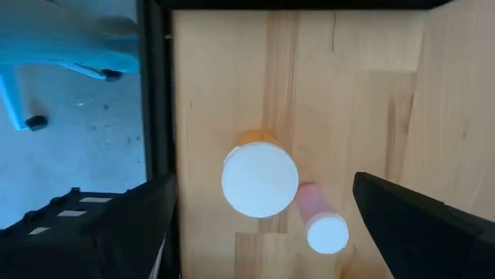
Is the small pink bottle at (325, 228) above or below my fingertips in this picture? below
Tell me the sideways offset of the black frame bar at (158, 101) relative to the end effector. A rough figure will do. left 0.08 m
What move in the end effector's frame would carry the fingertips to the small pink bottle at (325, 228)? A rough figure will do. right 0.04 m, down 0.05 m, forward 0.03 m
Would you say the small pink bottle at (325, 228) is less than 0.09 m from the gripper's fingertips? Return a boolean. true
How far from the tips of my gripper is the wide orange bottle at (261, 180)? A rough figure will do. roughly 0.04 m
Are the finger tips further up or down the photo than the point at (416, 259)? up
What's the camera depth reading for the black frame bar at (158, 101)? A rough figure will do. roughly 0.21 m
